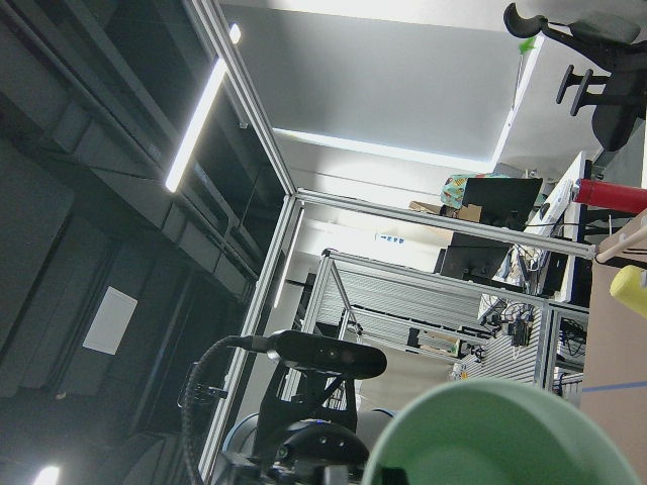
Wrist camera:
If I'm looking through this camera, how far away is the spot at pixel x=511, y=180 (feet)? Roughly is fine. Don't use digits.
Answer: seven feet
So how far away from us is the spot at pixel x=512, y=202 in this picture (feet)? Roughly is fine. Don't use digits.
Answer: seven feet
What is the distance between the camera and the spot at pixel x=222, y=408 (feet)? Roughly is fine. Don't use digits.
Answer: four feet
Estimate the camera's range to the spot at pixel x=227, y=385. In feet, please. Roughly is fine. Don't use digits.
Answer: four feet
I need to know which of the spot at pixel x=537, y=364 and the spot at pixel x=40, y=62 is farther from the camera.
Answer: the spot at pixel x=40, y=62
